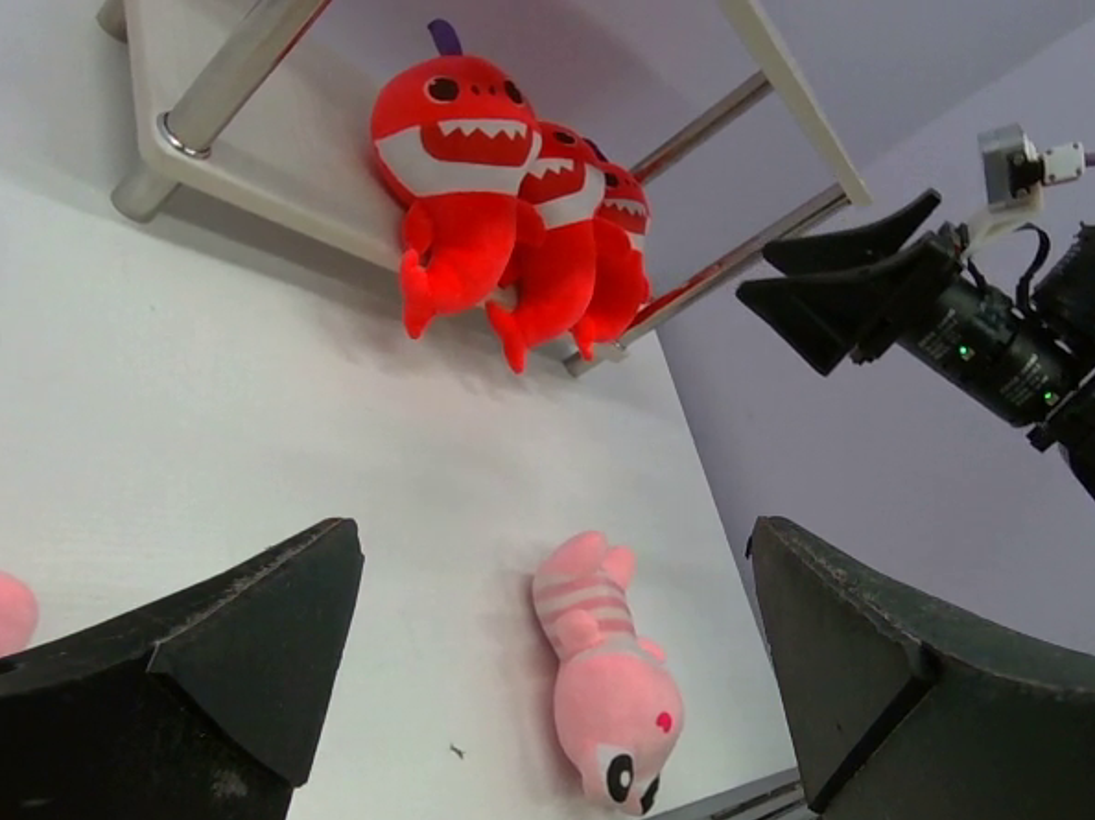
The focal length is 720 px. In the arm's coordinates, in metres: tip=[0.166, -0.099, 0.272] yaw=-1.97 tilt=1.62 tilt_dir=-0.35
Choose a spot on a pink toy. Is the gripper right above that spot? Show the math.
Pink toy: pixel (618, 699)
Spot straight below the gripper: (42, 804)
Offset right in the picture ≈ 0.277 m
Offset up in the picture ≈ 0.113 m
Picture right, in the arm's axes = (cos(yaw), sin(yaw)) = (cos(-1.97), sin(-1.97)) = (-0.389, -0.921)
Picture up, in the arm's axes = (-sin(yaw), cos(yaw)) = (0.921, -0.389)
Move = offset right × picture right + offset up × picture up = 0.277 × (-0.389, -0.921) + 0.113 × (0.921, -0.389) = (-0.004, -0.299) m
New position = tip + move = (0.166, -0.099) + (-0.004, -0.299) = (0.162, -0.398) m
Length of the move = √((-0.004)² + (-0.299)²) = 0.299 m
Lined up (within 0.02 m)? 0.299 ≥ 0.02, so no
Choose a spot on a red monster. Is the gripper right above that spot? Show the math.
Red monster: pixel (454, 128)
Spot straight below the gripper: (42, 804)
Offset right in the picture ≈ 0.016 m
Offset up in the picture ≈ 0.417 m
Picture right, in the arm's axes = (cos(yaw), sin(yaw)) = (cos(-1.97), sin(-1.97)) = (-0.389, -0.921)
Picture up, in the arm's axes = (-sin(yaw), cos(yaw)) = (0.921, -0.389)
Move = offset right × picture right + offset up × picture up = 0.016 × (-0.389, -0.921) + 0.417 × (0.921, -0.389) = (0.378, -0.177) m
New position = tip + move = (0.166, -0.099) + (0.378, -0.177) = (0.544, -0.276) m
Length of the move = √(0.378² + (-0.177)²) = 0.417 m
Lined up (within 0.02 m)? 0.417 ≥ 0.02, so no
